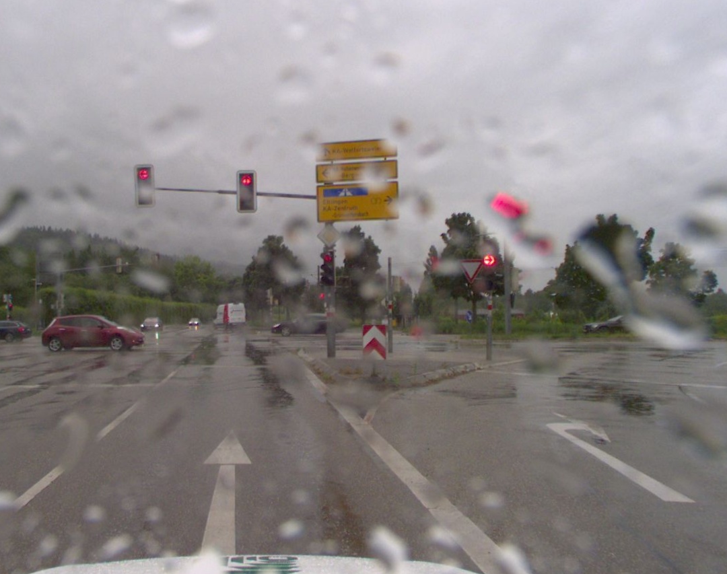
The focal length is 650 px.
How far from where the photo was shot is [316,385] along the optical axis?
13.8m

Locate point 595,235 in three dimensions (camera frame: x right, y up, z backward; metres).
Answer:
(16.66, 3.76, -54.07)

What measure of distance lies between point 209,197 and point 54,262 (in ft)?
112

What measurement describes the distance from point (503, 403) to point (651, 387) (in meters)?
4.58

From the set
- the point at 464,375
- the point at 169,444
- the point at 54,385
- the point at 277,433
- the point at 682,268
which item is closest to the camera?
the point at 169,444

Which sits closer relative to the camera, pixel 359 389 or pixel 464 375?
pixel 359 389

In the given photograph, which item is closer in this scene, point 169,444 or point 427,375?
point 169,444

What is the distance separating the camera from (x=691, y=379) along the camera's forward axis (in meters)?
16.5

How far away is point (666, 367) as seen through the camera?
1954cm

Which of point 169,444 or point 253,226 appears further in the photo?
point 253,226

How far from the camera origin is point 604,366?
19326 mm

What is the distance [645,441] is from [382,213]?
14.0m

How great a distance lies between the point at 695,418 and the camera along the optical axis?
1040 cm

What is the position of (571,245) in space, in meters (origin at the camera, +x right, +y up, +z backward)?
(19.84, 4.09, -71.40)

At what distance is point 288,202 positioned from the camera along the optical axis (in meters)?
21.4

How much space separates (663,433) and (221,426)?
559 centimetres

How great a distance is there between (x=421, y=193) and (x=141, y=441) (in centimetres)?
1560

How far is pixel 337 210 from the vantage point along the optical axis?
21.5m

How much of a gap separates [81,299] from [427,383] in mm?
53388

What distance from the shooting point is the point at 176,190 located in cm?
2092

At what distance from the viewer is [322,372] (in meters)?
14.8

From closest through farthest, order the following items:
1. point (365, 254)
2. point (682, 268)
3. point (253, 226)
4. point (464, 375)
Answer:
point (464, 375) < point (253, 226) < point (365, 254) < point (682, 268)

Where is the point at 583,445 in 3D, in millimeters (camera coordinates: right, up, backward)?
(2361, -1777, -7957)
